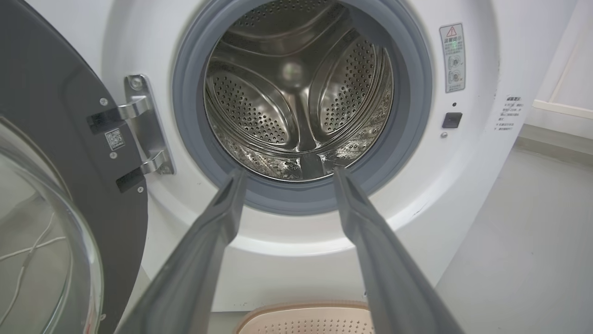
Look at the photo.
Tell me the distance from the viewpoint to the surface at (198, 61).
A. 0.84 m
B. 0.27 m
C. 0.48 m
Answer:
B
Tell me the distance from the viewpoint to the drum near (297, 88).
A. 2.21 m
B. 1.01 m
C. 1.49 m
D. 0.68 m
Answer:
D
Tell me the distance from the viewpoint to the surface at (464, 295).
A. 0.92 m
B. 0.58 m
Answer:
B
